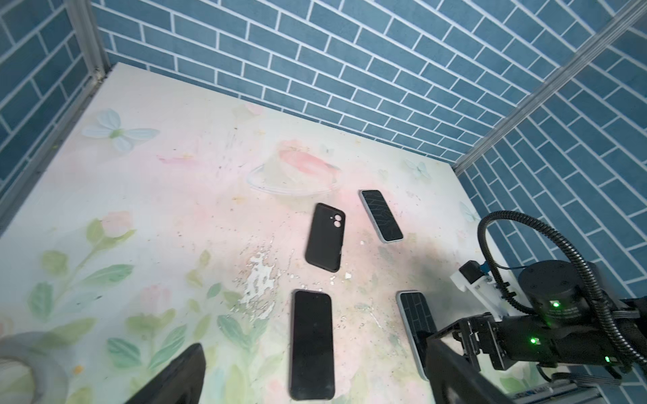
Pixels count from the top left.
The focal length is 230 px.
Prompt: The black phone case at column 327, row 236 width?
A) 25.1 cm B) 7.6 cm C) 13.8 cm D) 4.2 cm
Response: B) 7.6 cm

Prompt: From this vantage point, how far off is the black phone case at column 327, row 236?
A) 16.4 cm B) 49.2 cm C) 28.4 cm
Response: B) 49.2 cm

